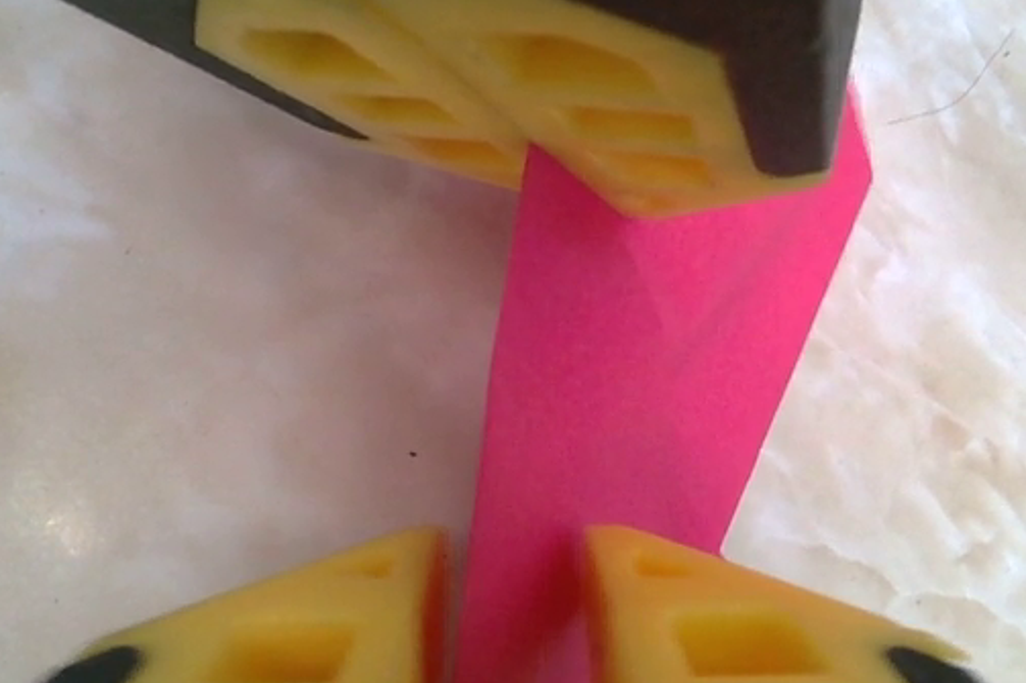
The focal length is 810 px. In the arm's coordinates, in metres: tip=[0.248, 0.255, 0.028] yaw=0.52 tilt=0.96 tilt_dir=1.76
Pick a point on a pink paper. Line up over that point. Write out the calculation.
Pink paper: at (649, 335)
Spot straight below the gripper: (496, 568)
Error right in the image ≈ 0.023 m
Error up in the image ≈ 0.033 m
Image right, in the arm's axes = (cos(yaw), sin(yaw)) = (cos(0.52), sin(0.52)) = (0.868, 0.497)
Image up, in the arm's axes = (-sin(yaw), cos(yaw)) = (-0.497, 0.868)
Move = error right * image right + error up * image up = 0.023 * (0.868, 0.497) + 0.033 * (-0.497, 0.868) = (0.004, 0.040) m
Goal = tip + move = (0.248, 0.255) + (0.004, 0.040) = (0.252, 0.295) m
Distance to move = sqrt(0.004^2 + 0.040^2) = 0.040 m
Lined up before the move (within 0.02 m)? 0.040 >= 0.02, so no
